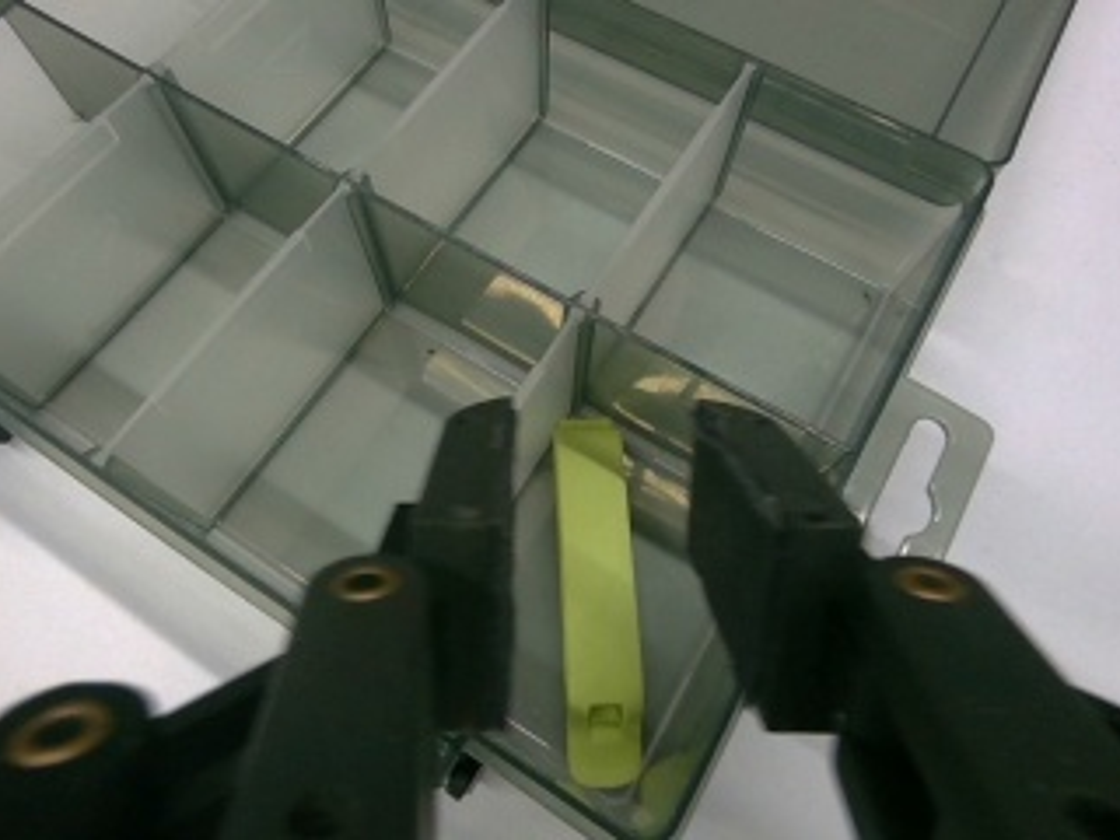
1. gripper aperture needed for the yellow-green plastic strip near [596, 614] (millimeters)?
Maybe 14 mm.
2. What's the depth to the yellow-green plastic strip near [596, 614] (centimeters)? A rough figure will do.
It's 14 cm away.
